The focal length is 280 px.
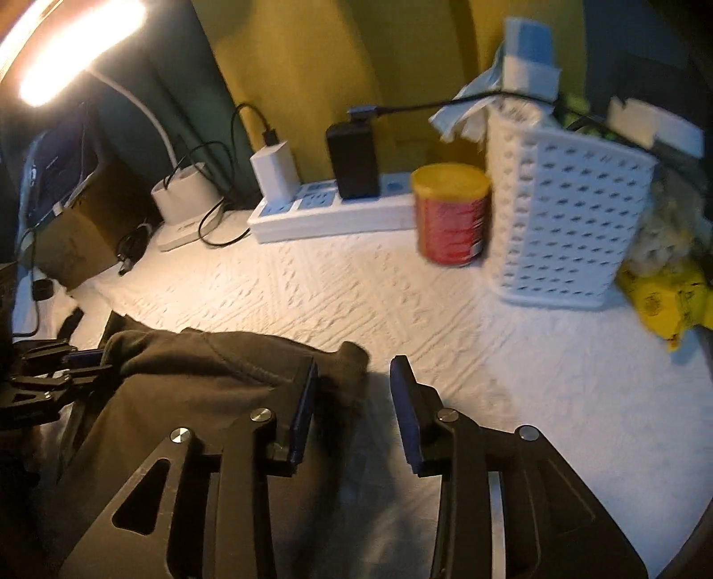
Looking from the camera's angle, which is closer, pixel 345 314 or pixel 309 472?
pixel 309 472

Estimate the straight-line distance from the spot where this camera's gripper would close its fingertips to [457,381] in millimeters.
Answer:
58

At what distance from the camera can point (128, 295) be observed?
253 mm

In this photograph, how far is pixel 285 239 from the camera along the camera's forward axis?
25.9 centimetres

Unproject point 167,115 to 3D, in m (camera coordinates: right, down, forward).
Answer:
(-0.229, -0.216, 0.228)

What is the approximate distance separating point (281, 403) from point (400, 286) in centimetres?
12.9

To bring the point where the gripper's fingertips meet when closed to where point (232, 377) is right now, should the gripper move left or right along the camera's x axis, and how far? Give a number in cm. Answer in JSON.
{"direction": "left", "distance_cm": 7.0}

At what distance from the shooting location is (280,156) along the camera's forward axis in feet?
0.759

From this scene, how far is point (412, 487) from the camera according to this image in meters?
0.103

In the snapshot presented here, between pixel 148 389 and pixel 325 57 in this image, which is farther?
pixel 325 57

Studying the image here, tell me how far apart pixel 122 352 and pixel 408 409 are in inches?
8.45

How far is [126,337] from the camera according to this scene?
167 mm

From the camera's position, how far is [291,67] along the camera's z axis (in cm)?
17.8

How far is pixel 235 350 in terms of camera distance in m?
0.145

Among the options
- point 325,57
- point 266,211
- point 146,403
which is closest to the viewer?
point 146,403

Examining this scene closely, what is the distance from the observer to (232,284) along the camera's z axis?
23.1 cm

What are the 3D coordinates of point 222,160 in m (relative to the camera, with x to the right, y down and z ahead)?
(-0.167, -0.168, 0.295)

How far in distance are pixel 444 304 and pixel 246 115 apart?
0.262m

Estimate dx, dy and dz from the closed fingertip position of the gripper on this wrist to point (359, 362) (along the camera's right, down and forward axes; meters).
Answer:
(0.002, 0.002, 0.015)

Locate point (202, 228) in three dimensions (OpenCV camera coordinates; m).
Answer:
(-0.188, -0.078, 0.300)

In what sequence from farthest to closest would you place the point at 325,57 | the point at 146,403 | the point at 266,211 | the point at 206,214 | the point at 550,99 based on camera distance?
the point at 206,214
the point at 266,211
the point at 325,57
the point at 146,403
the point at 550,99

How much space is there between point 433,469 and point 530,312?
135mm

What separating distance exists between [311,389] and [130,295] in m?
0.296

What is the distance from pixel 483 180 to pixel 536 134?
7.6 cm

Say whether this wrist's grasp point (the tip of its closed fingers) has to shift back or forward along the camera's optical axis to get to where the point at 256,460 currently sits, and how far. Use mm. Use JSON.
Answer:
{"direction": "back", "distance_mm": 69}

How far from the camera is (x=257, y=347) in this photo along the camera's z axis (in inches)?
5.70

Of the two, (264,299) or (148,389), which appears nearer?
(148,389)
